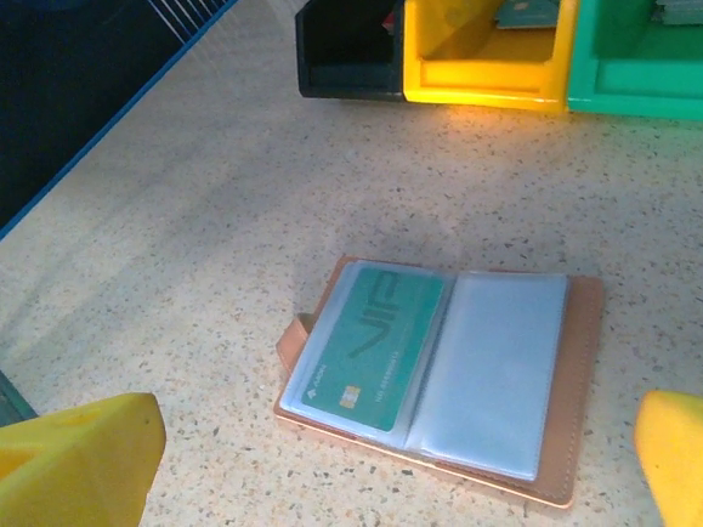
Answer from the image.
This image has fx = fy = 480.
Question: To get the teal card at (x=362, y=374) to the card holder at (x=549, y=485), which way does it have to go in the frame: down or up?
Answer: Down

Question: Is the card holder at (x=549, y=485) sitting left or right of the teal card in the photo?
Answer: Right

